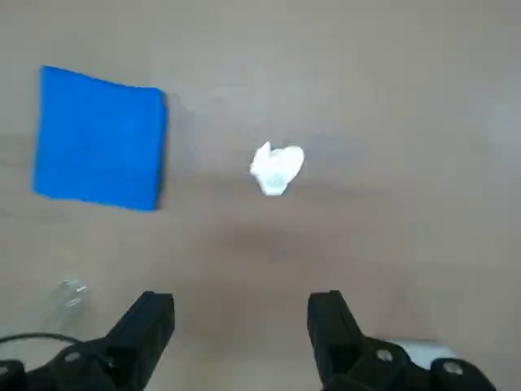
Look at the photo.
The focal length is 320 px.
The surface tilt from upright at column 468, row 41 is 90 degrees.
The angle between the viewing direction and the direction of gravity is 10 degrees.
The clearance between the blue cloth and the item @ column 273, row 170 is 13cm.
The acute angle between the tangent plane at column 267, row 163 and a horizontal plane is 1 degree.
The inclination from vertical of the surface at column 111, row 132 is 87 degrees.
